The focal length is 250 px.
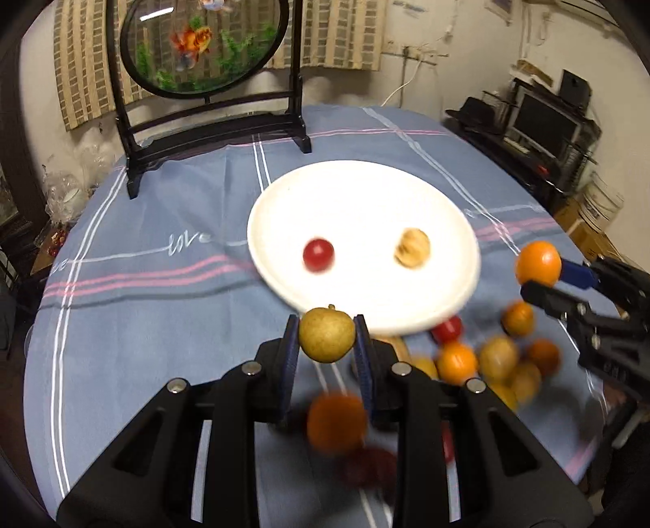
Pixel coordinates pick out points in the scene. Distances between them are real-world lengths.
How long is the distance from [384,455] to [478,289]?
0.674ft

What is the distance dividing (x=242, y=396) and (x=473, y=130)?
146.3cm

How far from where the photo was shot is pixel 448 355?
171 millimetres

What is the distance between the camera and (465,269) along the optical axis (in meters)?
0.235

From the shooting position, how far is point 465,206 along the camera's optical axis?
34.0cm

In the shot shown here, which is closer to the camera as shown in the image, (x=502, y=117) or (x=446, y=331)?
(x=446, y=331)

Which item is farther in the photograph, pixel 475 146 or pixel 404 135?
pixel 475 146

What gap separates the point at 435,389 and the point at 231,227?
28.1 cm

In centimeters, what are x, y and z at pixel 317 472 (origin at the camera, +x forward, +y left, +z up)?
(13.1, 0.5, -15.7)

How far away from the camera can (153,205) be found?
311 mm

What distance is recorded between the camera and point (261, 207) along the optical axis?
0.270 metres

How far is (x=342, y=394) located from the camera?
0.147 metres

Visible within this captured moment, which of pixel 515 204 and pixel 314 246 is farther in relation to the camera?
pixel 515 204

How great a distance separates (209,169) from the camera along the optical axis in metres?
0.373

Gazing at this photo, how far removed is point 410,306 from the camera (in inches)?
8.83

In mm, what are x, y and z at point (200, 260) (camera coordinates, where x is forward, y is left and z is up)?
(242, 133, -3)

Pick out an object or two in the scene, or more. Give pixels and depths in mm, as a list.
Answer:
- glossy red fruit [318, 255]: 231 mm
- blue checked tablecloth [163, 325]: 196 mm
- round white plate [366, 195]: 332 mm
- smooth yellow pear [327, 334]: 102 mm

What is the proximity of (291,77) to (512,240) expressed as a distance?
47.2 cm
